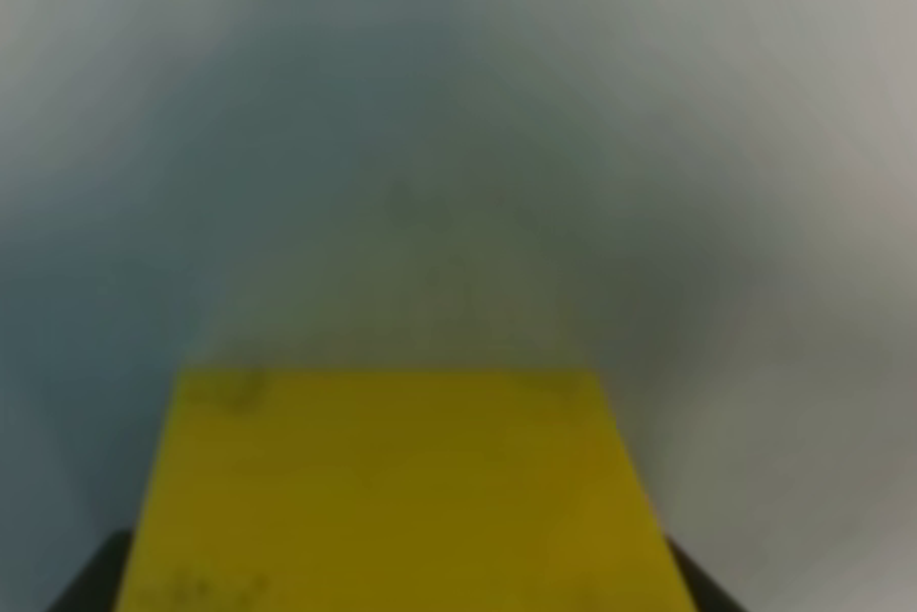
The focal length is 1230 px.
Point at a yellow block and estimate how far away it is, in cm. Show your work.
Position in the image: (389, 562)
Endpoints: (131, 562), (671, 562)
Size in pixels = 671 - 131 = 540 px
Physical size ~ 4.3 cm
Distance = focal length * physical size / size in pixels = 1230 * 4.3 / 540 = 9.8 cm
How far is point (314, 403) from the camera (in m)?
0.120
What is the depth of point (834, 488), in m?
0.130
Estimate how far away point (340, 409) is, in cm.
11.9
